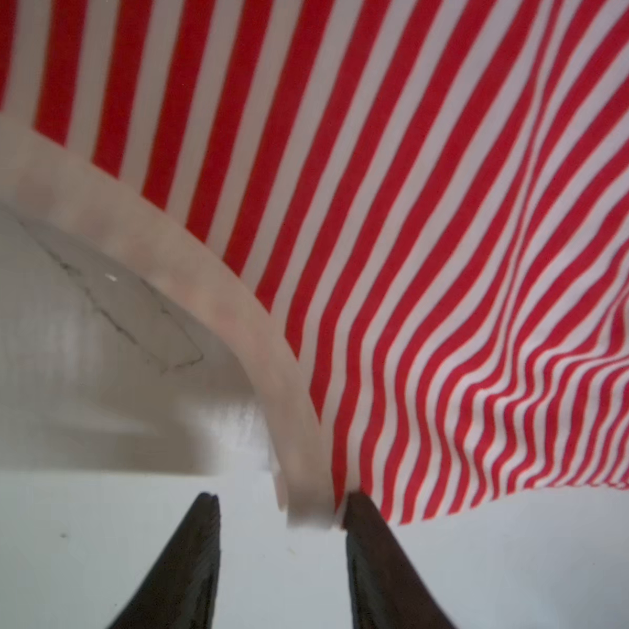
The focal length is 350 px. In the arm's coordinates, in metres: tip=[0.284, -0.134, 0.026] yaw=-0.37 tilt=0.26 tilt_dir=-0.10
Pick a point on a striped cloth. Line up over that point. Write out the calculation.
Striped cloth: at (486, 191)
Where the gripper would land: (265, 457)
Gap right in the image ≈ 0.057 m
Gap up in the image ≈ 0.076 m
Image right, in the arm's axes = (cos(yaw), sin(yaw)) = (cos(-0.37), sin(-0.37)) = (0.932, -0.362)
Image up, in the arm's axes = (-sin(yaw), cos(yaw)) = (0.362, 0.932)
Move = gap right × image right + gap up × image up = 0.057 × (0.932, -0.362) + 0.076 × (0.362, 0.932) = (0.081, 0.050) m
Goal = tip + move = (0.284, -0.134) + (0.081, 0.050) = (0.365, -0.084) m
Length of the move = √(0.081² + 0.050²) = 0.095 m
Lined up before the move (within 0.02 m)? 0.095 ≥ 0.02, so no
